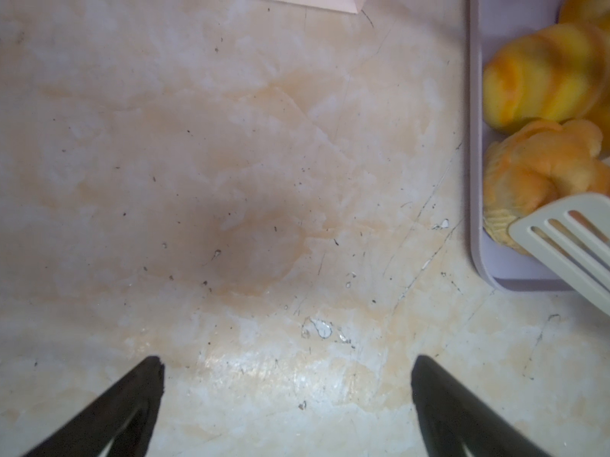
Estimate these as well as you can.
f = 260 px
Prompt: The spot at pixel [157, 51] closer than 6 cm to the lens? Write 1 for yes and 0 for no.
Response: 0

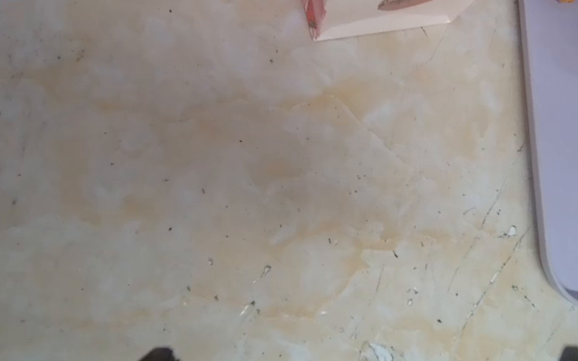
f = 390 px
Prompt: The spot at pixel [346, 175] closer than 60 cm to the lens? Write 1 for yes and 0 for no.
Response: 1

